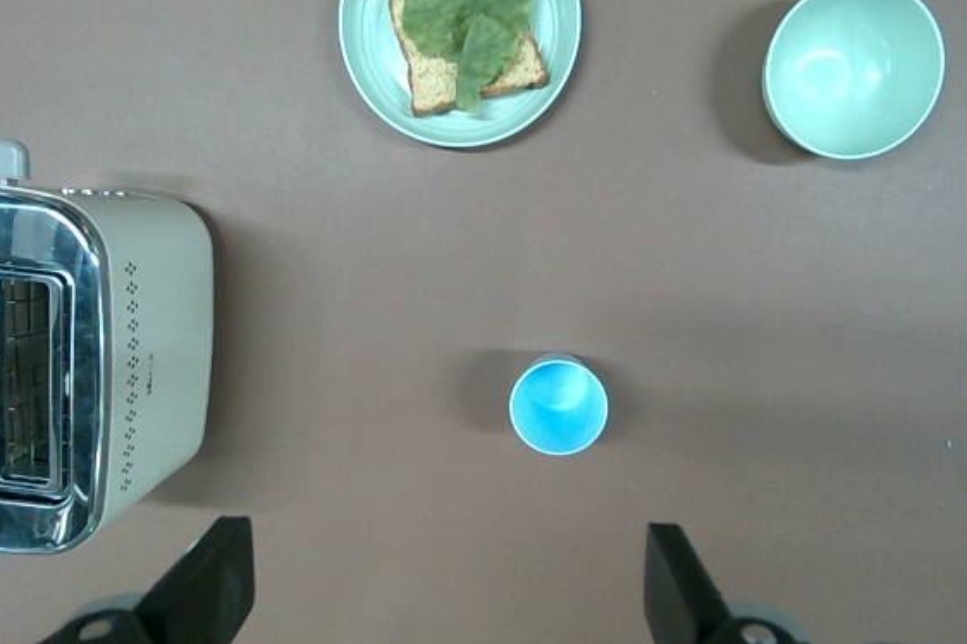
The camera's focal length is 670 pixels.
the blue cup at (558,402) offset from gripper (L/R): 6.8 cm right
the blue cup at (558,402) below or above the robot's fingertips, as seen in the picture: above
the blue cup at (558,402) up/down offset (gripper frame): 6.0 cm down
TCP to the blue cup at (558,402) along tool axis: 42.7 cm
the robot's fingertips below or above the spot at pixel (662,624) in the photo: above
